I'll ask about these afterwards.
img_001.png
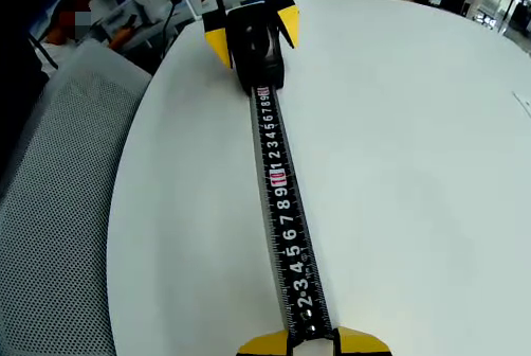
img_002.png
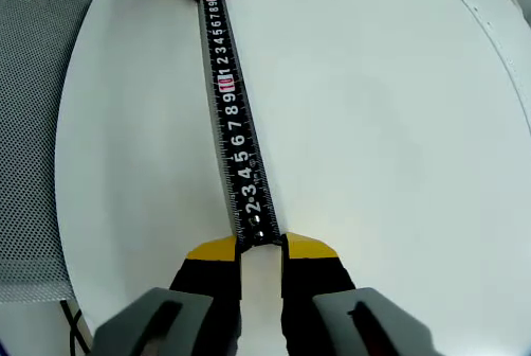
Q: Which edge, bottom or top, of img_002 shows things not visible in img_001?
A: bottom
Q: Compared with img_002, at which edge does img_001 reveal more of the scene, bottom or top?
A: top
